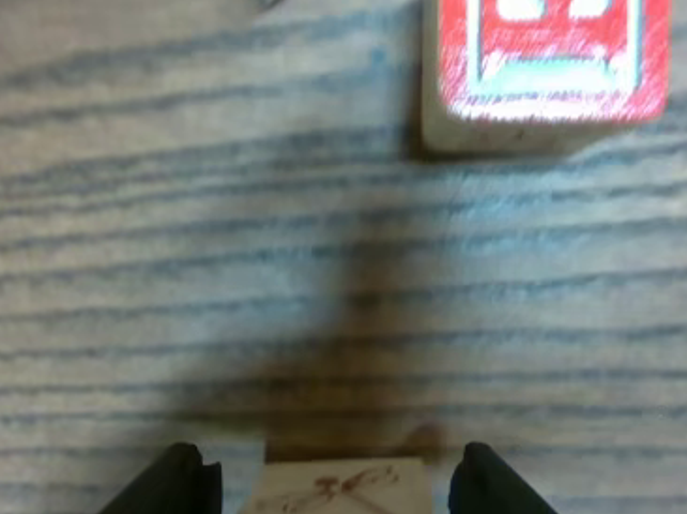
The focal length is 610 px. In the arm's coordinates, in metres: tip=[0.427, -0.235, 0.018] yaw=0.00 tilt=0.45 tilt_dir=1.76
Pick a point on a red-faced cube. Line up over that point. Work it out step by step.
Red-faced cube: pixel (547, 0)
Where the gripper would land: (307, 478)
Offset right in the image ≈ 0.033 m
Offset up in the image ≈ 0.069 m
Image right, in the arm's axes = (cos(yaw), sin(yaw)) = (cos(0.00), sin(0.00)) = (1.000, 0.000)
Image up, in the arm's axes = (-sin(yaw), cos(yaw)) = (0.000, 1.000)
Move = offset right · image right + offset up · image up = 0.033 · (1.000, 0.000) + 0.069 · (0.000, 1.000) = (0.033, 0.069) m
New position = tip + move = (0.427, -0.235) + (0.033, 0.069) = (0.460, -0.166) m
Length of the move = √(0.033² + 0.069²) = 0.076 m
Lined up before the move (within 0.02 m)? 0.076 ≥ 0.02, so no
